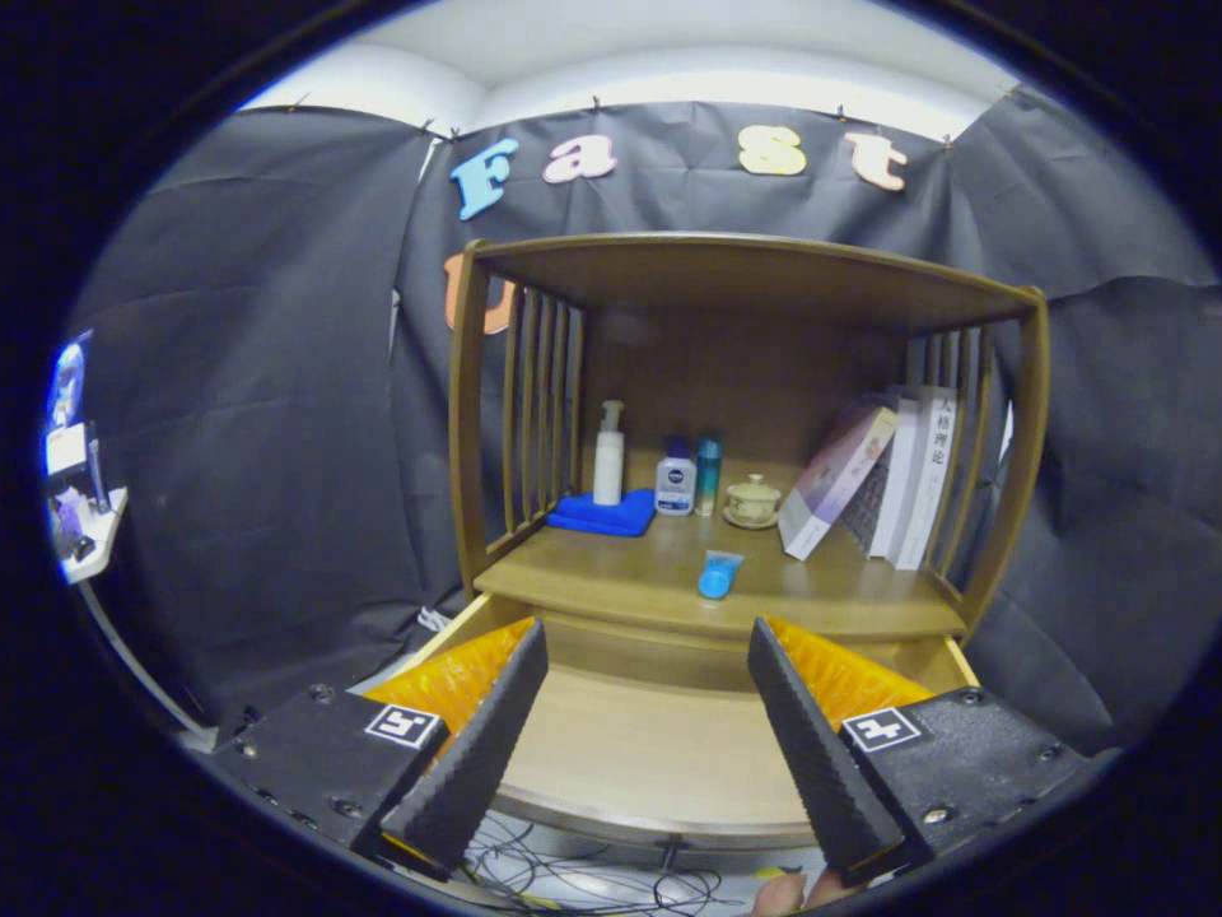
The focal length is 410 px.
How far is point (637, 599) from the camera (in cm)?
38.8
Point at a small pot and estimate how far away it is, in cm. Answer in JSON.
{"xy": [752, 498], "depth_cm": 58.0}
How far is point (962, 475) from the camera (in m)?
0.39
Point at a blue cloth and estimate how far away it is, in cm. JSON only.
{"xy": [623, 520], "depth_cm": 55.8}
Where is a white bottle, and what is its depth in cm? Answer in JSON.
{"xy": [611, 441], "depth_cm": 63.5}
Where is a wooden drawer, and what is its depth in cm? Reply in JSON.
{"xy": [644, 766], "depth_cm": 26.8}
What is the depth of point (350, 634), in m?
0.90
